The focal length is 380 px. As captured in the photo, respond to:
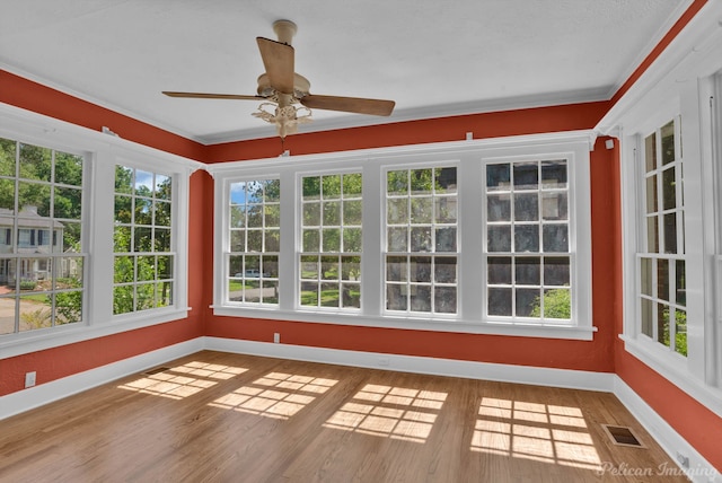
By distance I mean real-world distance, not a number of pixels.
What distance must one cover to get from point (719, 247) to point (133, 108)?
5.17 metres

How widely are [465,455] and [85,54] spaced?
4166 millimetres

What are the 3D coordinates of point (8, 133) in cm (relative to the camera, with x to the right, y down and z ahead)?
(-298, -91, 321)

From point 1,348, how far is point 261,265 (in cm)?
265

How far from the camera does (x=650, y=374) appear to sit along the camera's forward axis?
2.94 metres

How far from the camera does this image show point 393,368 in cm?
439

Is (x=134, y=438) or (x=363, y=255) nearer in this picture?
(x=134, y=438)

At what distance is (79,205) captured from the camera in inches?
151

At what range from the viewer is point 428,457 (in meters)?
2.58

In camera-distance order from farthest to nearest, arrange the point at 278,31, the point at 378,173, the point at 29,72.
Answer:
the point at 378,173
the point at 29,72
the point at 278,31

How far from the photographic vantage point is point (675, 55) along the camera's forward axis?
222 cm

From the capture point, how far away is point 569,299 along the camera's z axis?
3916mm

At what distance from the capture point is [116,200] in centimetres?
423

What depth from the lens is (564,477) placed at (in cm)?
235

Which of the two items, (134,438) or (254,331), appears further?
(254,331)

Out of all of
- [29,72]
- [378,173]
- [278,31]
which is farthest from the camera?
[378,173]

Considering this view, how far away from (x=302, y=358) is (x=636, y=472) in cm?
344

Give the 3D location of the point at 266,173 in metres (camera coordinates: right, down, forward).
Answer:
(-1.27, -0.92, 5.11)

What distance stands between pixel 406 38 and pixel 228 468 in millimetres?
3203

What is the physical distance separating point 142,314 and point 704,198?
5237 millimetres

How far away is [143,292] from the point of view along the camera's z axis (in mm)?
4590

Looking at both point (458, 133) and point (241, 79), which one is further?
point (458, 133)

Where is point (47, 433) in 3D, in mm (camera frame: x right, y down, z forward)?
(-2384, 1465, 2887)
